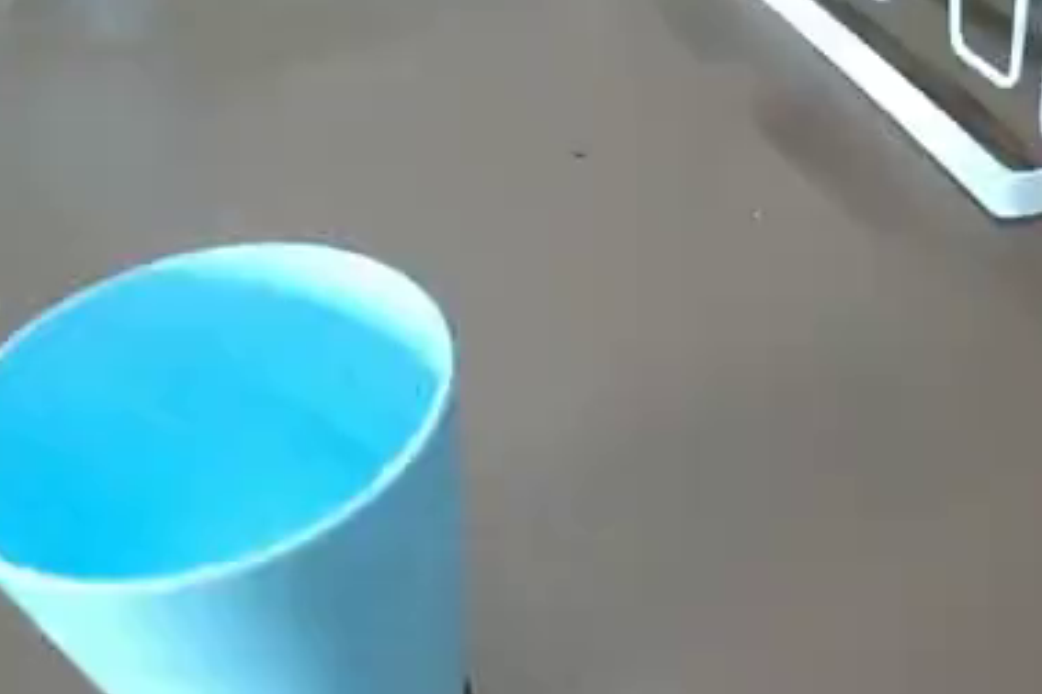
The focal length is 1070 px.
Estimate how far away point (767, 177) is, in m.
0.342
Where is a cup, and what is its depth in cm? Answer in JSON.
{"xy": [197, 466], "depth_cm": 20.4}
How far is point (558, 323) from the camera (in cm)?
29.8
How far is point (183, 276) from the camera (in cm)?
18.3
